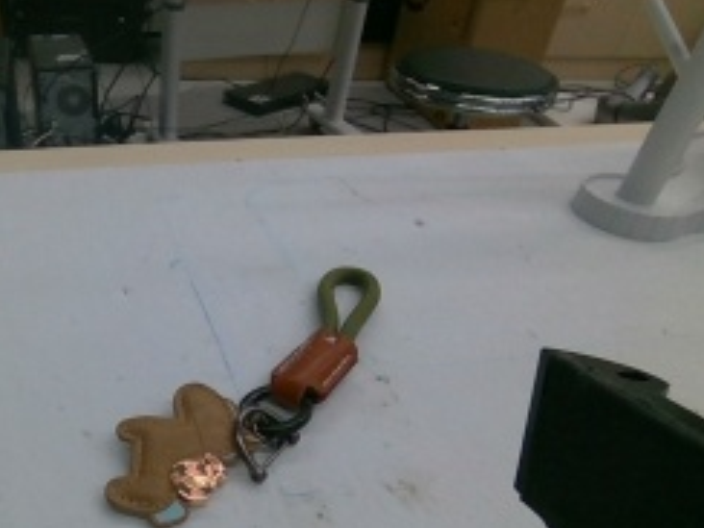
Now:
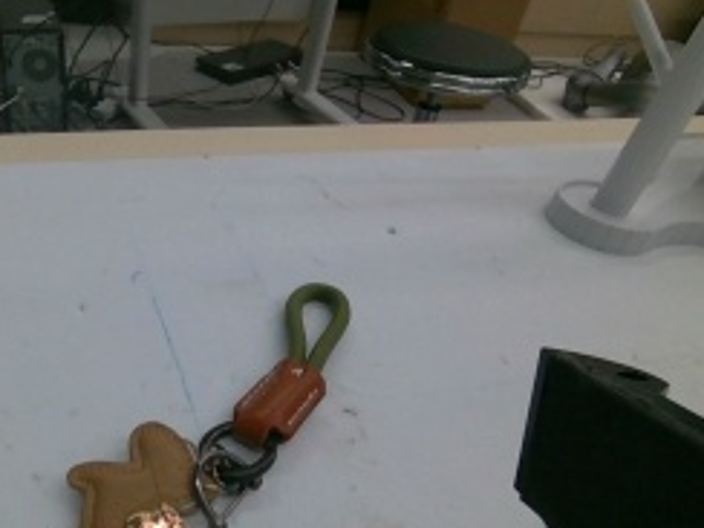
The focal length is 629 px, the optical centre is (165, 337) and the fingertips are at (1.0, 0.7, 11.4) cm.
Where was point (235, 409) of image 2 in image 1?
[272, 374]
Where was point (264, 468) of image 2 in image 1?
[300, 423]
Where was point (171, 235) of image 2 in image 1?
[207, 228]
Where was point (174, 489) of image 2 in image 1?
[217, 442]
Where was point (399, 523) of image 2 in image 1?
[432, 475]
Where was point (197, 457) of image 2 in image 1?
[237, 413]
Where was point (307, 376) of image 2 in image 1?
[340, 344]
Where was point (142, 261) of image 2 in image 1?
[180, 251]
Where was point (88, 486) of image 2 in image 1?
[135, 437]
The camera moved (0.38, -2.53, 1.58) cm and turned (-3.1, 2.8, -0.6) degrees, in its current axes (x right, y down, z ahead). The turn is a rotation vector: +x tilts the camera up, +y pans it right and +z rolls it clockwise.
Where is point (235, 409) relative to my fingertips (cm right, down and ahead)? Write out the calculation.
Same point in image 1: (272, 374)
Lens distortion: small
With the camera's turn undone = (272, 374) rotated by (3.1, -2.8, 0.6) degrees = (240, 341)
Parallax in y = 341 - 409 = -68 px
Pixels from centre = 341 - 337 = 4 px
Depth = (focal length * move down - pixels from centre * move ahead) / parallax = (629 * (-2.53) - 4 * 1.58) / (-68) = (-1591.37 - 6.32) / (-68) = -1597.69 / (-68) = 23.5 cm
Right of the camera = (x - centre x) * depth / focal length = (235 - 165) * 23.5 / 629 = 2.6 cm
Down from the camera = (y - centre y) * depth / focal length = (409 - 337) * 23.5 / 629 = 2.7 cm
From the fingertips = (right, down, depth) - fingertips = (2.6, 2.7, 23.5) - (1.0, 0.7, 11.4) = (1.6, 2.0, 12.1) cm
Between the fingers? no
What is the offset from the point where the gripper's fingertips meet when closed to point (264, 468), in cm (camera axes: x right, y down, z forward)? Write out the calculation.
Same point in image 1: (300, 423)
Lens distortion: small
With the camera's turn undone = (300, 423) rotated by (3.1, -2.8, 0.6) degrees = (267, 389)
Parallax in y = 389 - 468 = -79 px
Pixels from centre = 389 - 337 = 52 px
Depth = (focal length * move down - pixels from centre * move ahead) / parallax = (629 * (-2.53) - 52 * 1.58) / (-79) = (-1591.37 - 82.16) / (-79) = -1673.53 / (-79) = 21.2 cm
Right of the camera = (x - centre x) * depth / focal length = (264 - 165) * 21.2 / 629 = 3.3 cm
Down from the camera = (y - centre y) * depth / focal length = (468 - 337) * 21.2 / 629 = 4.4 cm
From the fingertips = (right, down, depth) - fingertips = (3.3, 4.4, 21.2) - (1.0, 0.7, 11.4) = (2.3, 3.7, 9.8) cm
Between the fingers? no
